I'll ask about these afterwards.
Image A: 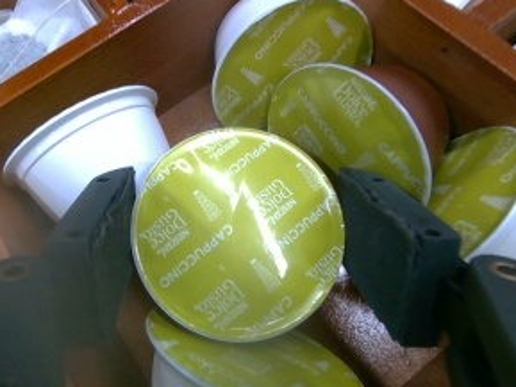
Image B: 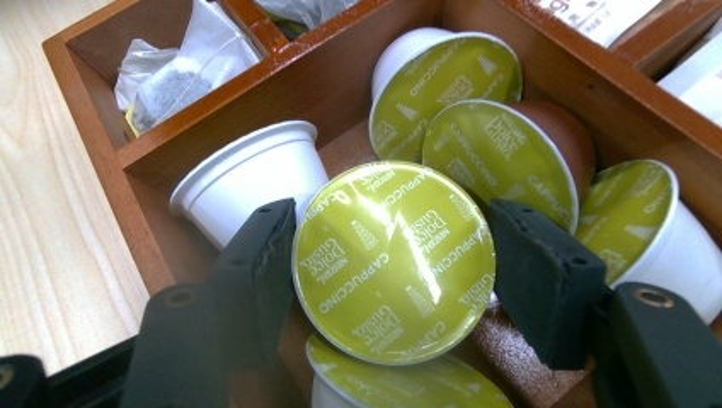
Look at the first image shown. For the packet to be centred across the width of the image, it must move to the right.
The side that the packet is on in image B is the left.
